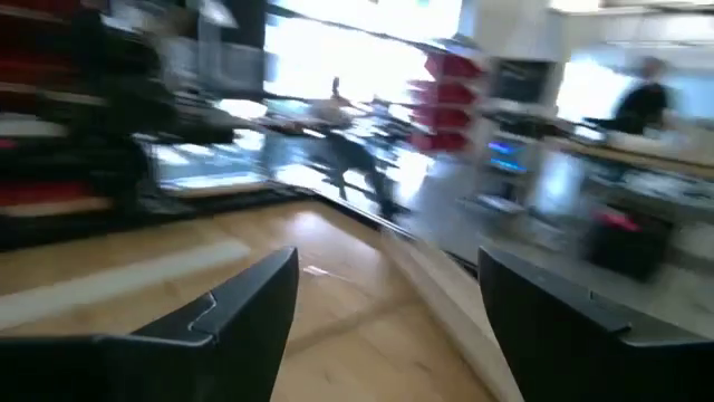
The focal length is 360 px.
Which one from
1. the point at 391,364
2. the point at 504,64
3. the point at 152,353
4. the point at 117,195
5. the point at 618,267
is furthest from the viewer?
the point at 504,64

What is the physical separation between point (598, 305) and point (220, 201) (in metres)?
0.727

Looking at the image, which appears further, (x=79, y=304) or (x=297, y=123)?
(x=297, y=123)

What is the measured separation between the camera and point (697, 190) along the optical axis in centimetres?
269.4

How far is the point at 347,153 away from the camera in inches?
120.30

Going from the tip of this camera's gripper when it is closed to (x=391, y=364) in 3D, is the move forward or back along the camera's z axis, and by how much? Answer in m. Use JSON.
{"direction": "forward", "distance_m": 0.270}

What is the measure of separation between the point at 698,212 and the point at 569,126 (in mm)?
1145

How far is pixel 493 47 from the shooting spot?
3682mm

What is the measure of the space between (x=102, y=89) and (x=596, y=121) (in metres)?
3.648

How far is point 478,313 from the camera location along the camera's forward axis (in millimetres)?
392

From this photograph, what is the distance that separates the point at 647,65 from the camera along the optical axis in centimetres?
303.3

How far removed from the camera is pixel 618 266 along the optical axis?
293.1cm

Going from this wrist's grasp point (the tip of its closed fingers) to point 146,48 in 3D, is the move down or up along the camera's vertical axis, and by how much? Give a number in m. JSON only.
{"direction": "up", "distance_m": 0.212}

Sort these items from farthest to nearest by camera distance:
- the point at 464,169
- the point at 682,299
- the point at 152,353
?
the point at 464,169
the point at 682,299
the point at 152,353

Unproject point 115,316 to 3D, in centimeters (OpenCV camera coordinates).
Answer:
(-27.1, 12.7, 40.0)

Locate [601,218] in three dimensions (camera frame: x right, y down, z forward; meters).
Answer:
(2.043, 0.133, 3.013)

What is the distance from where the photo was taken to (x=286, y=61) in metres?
3.101

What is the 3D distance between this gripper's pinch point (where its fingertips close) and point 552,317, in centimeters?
4.7

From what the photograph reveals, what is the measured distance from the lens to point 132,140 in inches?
22.37

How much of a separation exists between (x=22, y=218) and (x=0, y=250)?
0.237 ft

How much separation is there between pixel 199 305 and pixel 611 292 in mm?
3225

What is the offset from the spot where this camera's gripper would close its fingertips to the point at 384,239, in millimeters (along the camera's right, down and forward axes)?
(35, 47, 529)

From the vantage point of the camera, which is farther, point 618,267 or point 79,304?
point 618,267

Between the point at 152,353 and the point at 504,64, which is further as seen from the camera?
the point at 504,64

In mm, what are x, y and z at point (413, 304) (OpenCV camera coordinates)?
(75, 138, 492)

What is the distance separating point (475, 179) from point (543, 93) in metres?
1.187

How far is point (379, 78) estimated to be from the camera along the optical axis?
362.4 centimetres
